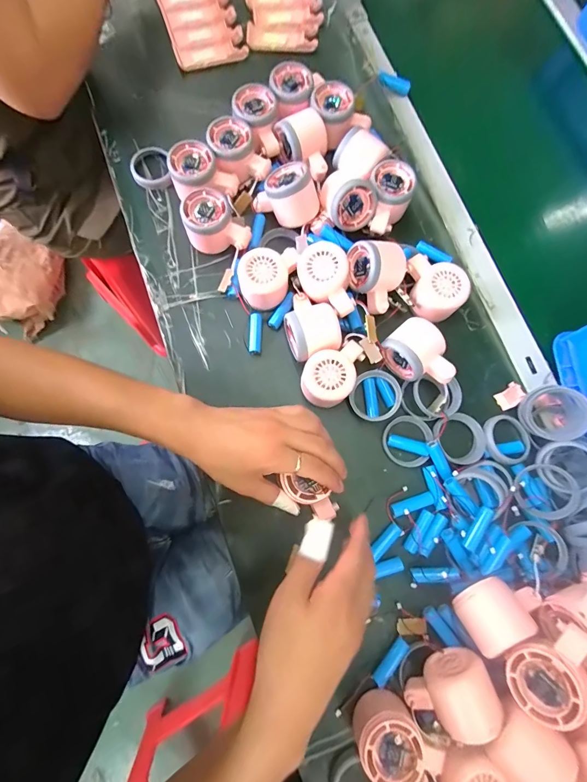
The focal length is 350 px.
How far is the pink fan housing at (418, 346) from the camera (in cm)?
42.0
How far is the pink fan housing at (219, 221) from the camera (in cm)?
43.5
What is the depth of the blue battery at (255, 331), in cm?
43.9
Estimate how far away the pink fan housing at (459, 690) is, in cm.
33.3
